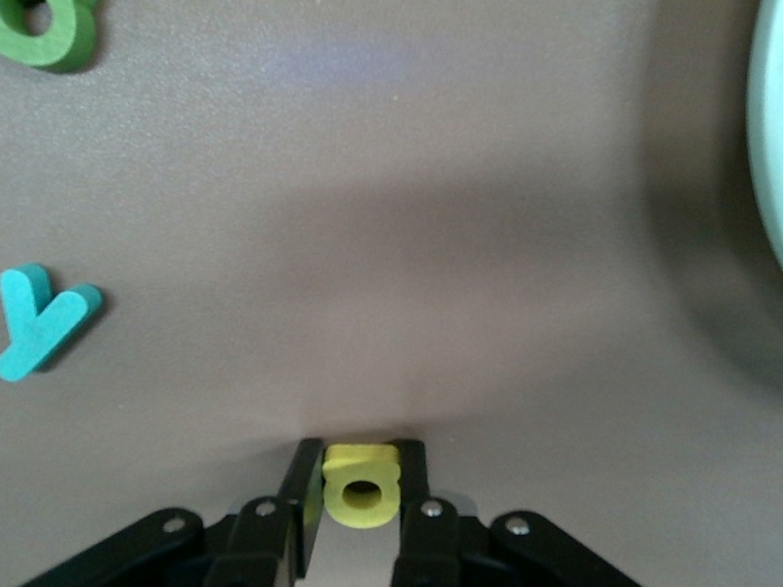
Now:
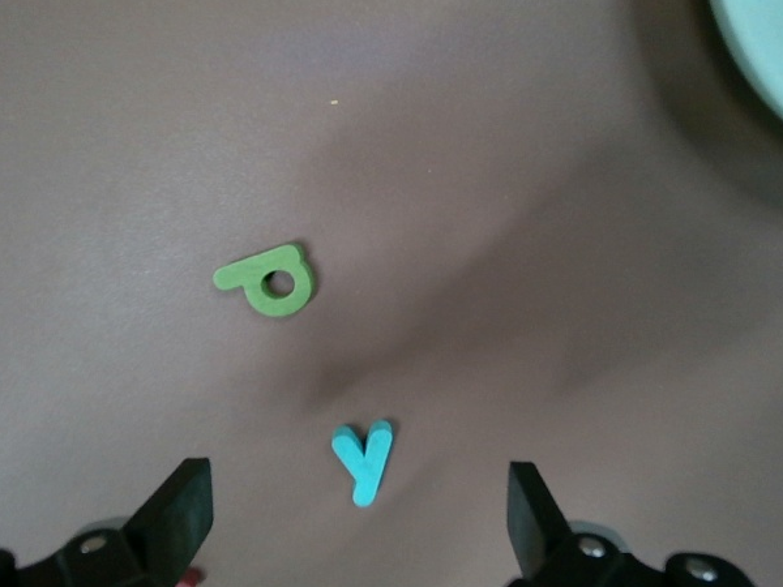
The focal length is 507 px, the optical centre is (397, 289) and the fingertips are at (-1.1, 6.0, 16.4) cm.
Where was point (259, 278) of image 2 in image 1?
out of view
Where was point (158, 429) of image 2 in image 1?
out of view
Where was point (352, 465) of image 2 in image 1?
[15, 318]
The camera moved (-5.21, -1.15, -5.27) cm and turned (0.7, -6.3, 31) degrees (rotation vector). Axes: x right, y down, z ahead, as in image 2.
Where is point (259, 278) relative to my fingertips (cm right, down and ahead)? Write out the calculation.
Match in image 1: out of view, so can't triangulate
Estimated depth ≈ 18.0 cm
Right of the camera = (x − centre x) × depth ÷ focal length = (259 − 397) × 18.0 ÷ 507 = -4.9 cm
Down from the camera = (y − centre y) × depth ÷ focal length = (278 − 289) × 18.0 ÷ 507 = -0.4 cm
From the fingertips = (right, down, depth) − fingertips = (-4.9, -0.4, 18.0) − (-1.1, 6.0, 16.4) = (-3.8, -6.4, 1.6) cm
Between the fingers? no
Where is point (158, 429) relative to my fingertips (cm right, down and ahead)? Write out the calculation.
Match in image 1: out of view, so can't triangulate
Estimated depth ≈ 19.9 cm
Right of the camera ≈ -9.5 cm
Down from the camera ≈ 5.6 cm
From the fingertips = (right, down, depth) − fingertips = (-9.5, 5.6, 19.9) − (-1.1, 6.0, 16.4) = (-8.4, -0.4, 3.5) cm
Between the fingers? no
